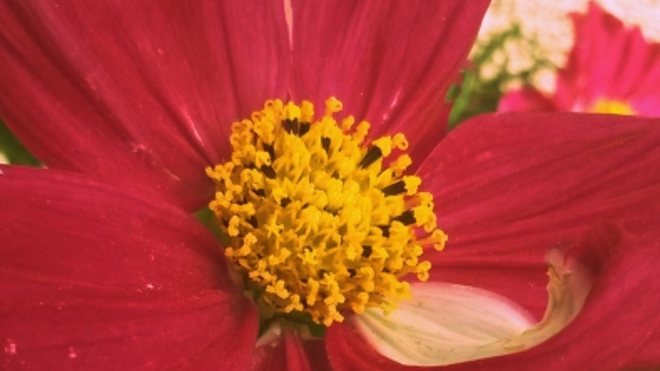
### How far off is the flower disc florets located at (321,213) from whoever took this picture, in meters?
roughly 0.097 meters

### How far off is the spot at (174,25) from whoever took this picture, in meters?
roughly 0.099 meters

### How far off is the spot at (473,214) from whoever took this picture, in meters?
roughly 0.106 meters

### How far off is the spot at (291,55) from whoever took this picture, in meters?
roughly 0.105 meters

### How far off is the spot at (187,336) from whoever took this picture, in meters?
roughly 0.089 meters

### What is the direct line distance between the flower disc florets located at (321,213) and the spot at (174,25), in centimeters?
roughly 1.6 centimeters

